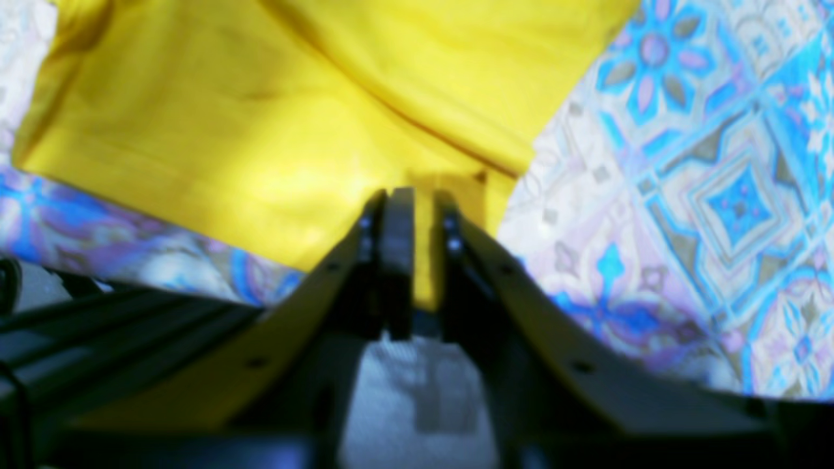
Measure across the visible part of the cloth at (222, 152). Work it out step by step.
Real size ≈ 20.6 cm
Edge pixels: (14, 152), (531, 152)
Size in pixels = 531 - 14 = 517 px
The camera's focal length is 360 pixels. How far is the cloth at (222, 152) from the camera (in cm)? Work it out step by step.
Depth = focal length · real size / size in pixels = 360 · 20.6 / 517 = 14.3 cm
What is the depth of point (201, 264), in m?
0.147
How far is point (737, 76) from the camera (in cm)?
18.0
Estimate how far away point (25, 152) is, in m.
0.134
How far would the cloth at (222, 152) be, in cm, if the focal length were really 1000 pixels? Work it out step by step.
Depth = focal length · real size / size in pixels = 1000 · 20.6 / 517 = 39.8 cm
